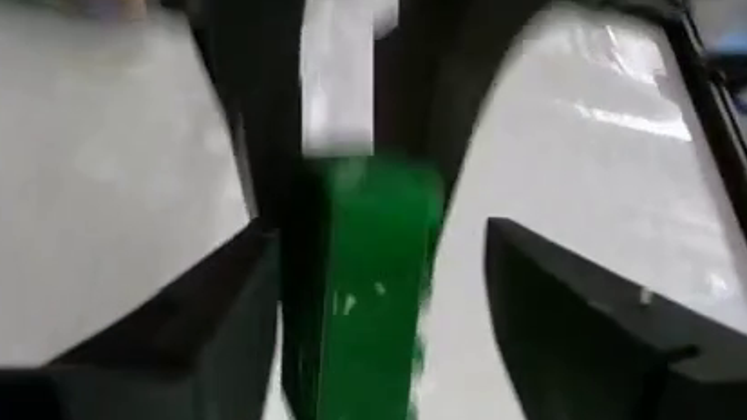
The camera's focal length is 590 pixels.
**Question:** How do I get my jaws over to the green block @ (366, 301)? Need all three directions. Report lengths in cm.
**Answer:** Left 0.2 centimeters, down 1.3 centimeters, forward 0.2 centimeters

